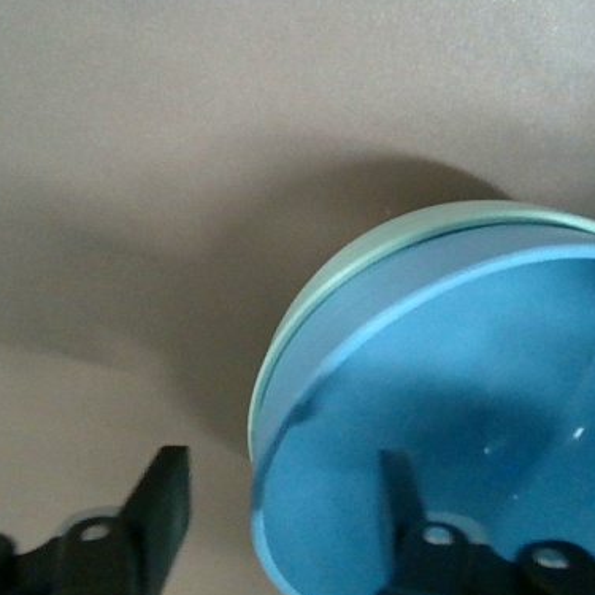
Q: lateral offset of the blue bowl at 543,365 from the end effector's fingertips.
8.3 cm to the right
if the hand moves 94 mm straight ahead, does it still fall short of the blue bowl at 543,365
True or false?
false
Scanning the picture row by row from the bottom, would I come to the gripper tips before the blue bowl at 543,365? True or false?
true
